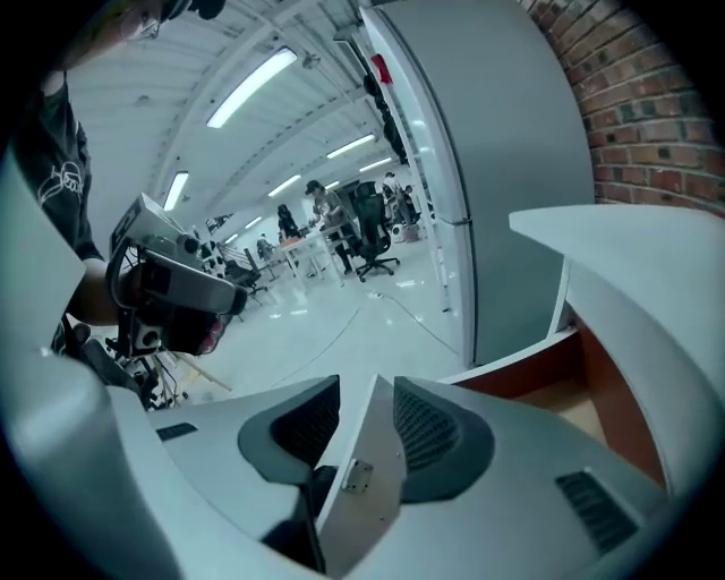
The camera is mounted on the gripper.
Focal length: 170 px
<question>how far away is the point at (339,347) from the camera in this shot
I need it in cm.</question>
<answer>approx. 132.9 cm</answer>
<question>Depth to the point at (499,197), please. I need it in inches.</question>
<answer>approx. 15.3 in</answer>
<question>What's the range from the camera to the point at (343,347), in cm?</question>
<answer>approx. 131.1 cm</answer>
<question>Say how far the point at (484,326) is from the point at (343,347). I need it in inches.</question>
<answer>approx. 39.7 in</answer>
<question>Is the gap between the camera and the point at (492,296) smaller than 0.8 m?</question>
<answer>yes</answer>
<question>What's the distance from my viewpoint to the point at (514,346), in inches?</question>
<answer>approx. 24.3 in</answer>
